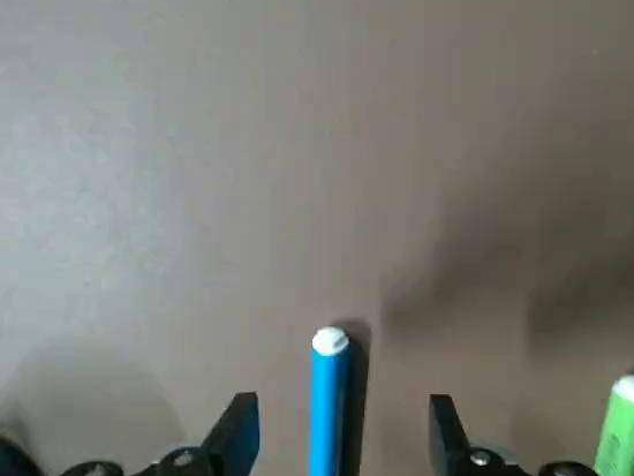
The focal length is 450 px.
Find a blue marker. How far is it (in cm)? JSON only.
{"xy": [331, 340], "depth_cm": 18.6}
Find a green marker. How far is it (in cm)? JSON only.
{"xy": [631, 406], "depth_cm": 18.0}
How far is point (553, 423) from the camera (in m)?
0.20
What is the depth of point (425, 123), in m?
0.16
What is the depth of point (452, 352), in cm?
18.9
